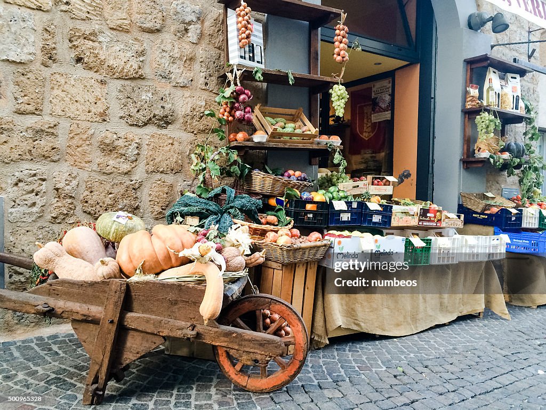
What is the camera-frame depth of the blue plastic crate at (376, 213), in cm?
413.7
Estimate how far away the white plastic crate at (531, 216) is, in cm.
523.4
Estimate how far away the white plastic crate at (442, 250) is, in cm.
400.0
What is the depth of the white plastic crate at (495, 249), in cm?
439.6
